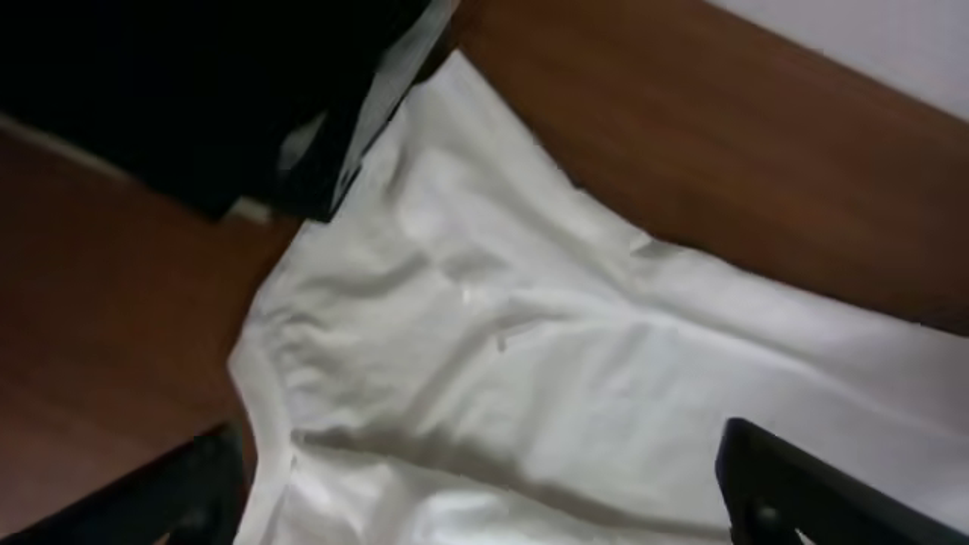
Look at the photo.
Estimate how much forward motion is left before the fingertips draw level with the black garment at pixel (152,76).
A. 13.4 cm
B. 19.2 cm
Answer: B
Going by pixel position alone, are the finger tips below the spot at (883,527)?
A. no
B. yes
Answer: A
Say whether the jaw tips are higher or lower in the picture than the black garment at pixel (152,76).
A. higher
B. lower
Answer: B
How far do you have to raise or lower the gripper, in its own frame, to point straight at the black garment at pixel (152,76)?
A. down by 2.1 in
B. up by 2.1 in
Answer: B
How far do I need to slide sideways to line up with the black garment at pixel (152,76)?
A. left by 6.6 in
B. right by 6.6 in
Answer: A
